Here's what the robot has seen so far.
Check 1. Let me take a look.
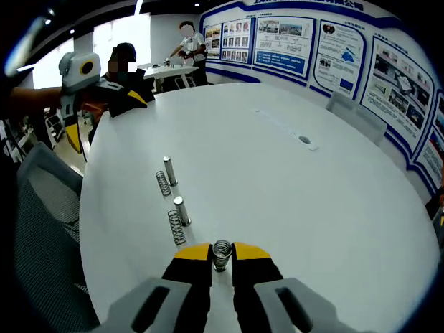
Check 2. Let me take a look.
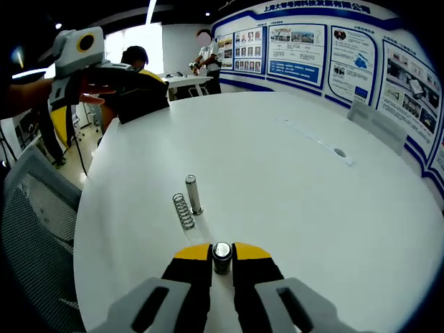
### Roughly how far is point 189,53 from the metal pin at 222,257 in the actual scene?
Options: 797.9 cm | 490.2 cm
490.2 cm

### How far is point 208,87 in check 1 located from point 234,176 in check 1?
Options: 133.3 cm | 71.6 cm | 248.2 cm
71.6 cm

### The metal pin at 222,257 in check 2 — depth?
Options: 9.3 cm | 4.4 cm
9.3 cm

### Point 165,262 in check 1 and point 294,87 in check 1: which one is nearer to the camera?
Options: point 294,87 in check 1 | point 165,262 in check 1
point 165,262 in check 1

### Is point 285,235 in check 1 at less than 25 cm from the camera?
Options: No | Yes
Yes

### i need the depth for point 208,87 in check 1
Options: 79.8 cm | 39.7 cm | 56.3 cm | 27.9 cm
79.8 cm

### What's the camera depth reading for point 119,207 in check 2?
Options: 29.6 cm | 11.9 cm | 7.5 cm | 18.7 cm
18.7 cm

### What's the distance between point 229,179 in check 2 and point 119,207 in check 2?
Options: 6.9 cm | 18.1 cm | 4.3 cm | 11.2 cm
18.1 cm

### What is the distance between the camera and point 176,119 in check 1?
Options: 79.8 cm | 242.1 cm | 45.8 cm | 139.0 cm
45.8 cm

